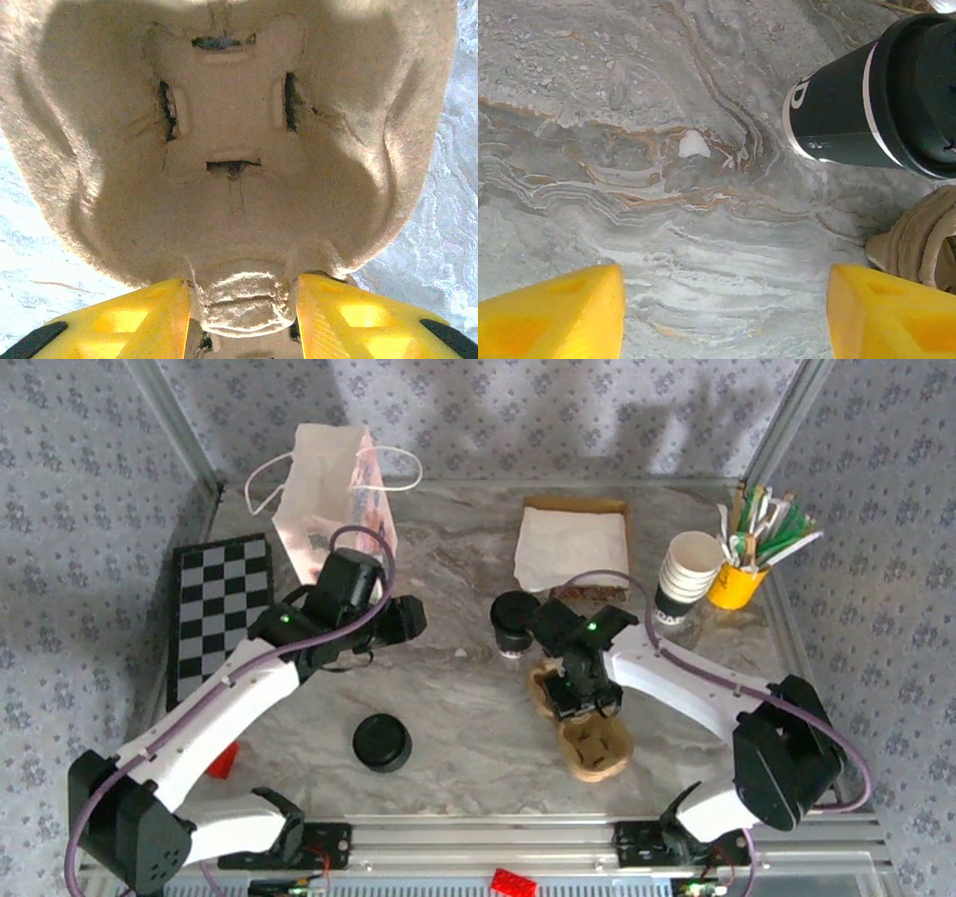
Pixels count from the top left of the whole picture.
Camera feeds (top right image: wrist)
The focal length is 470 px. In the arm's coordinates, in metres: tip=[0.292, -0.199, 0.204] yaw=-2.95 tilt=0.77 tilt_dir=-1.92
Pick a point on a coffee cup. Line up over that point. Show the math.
Coffee cup: pixel (902, 99)
Spot straight below the gripper: (574, 237)
Gap right in the picture ≈ 0.131 m
Gap up in the picture ≈ 0.068 m
Picture right, in the arm's axes = (cos(yaw), sin(yaw)) = (cos(-2.95), sin(-2.95)) = (-0.982, -0.190)
Picture up, in the arm's axes = (-sin(yaw), cos(yaw)) = (0.190, -0.982)
Move = gap right × picture right + gap up × picture up = 0.131 × (-0.982, -0.190) + 0.068 × (0.190, -0.982) = (-0.116, -0.092) m
Target = tip + move = (0.292, -0.199) + (-0.116, -0.092) = (0.176, -0.291) m
Distance to move = √((-0.116)² + (-0.092)²) = 0.148 m
Already lined up (within 0.02 m)? 0.148 ≥ 0.02, so no
